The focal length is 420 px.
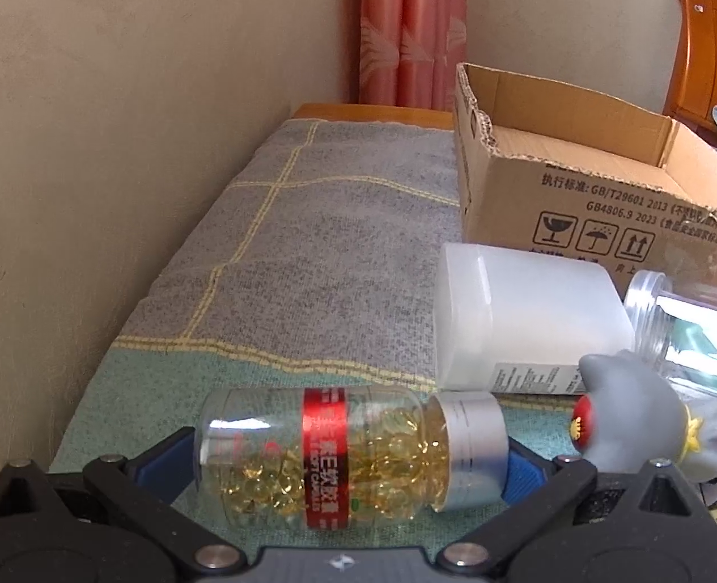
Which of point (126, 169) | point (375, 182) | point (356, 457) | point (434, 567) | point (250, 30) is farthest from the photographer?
point (250, 30)

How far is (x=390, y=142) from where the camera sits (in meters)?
0.35

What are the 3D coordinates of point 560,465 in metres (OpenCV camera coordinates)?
(0.052, 0.043, 0.092)

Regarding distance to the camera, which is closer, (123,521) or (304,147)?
(123,521)

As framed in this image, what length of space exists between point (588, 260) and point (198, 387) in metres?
0.20

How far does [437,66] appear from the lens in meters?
0.71

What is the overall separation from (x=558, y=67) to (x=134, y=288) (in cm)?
139.8

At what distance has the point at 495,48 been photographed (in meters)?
1.14

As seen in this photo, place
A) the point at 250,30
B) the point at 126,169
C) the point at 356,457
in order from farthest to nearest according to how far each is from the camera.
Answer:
the point at 250,30, the point at 126,169, the point at 356,457

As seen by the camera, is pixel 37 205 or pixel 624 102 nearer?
pixel 37 205

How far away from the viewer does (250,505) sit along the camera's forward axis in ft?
0.34

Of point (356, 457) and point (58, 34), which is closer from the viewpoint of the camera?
point (356, 457)

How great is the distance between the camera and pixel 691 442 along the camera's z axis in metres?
0.11

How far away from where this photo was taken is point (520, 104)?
14.45 inches

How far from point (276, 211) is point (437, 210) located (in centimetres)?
10.6

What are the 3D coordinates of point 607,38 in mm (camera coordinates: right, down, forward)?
(802, -835, 1003)

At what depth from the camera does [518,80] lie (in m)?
0.35

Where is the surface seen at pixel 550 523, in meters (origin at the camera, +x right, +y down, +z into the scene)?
(0.038, 0.043, 0.066)

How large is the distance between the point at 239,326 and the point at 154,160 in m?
0.13

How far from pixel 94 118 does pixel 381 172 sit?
202 mm

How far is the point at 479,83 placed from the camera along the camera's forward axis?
1.182 feet

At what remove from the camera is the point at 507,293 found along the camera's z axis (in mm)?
161

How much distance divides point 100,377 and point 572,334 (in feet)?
0.71
